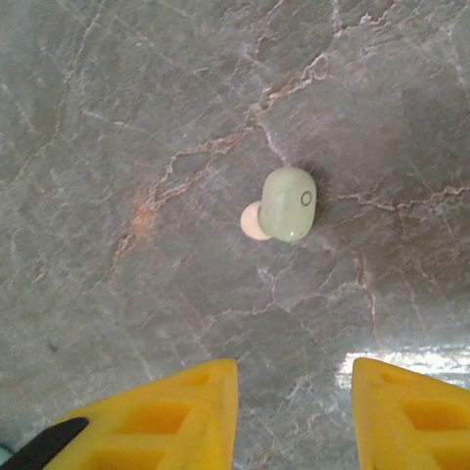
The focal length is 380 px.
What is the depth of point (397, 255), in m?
0.11
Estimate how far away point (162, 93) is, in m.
0.13
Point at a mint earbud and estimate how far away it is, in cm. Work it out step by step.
Position in the image: (290, 205)
Opposite edges: (276, 238), (282, 168)
Size in the image = √((282 − 276)² + (238 − 168)²) = 70 px
Real size ≈ 2.0 cm
Depth = focal length × real size / size in the image = 380 × 2.0 / 70 = 10.9 cm
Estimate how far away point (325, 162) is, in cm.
11.2
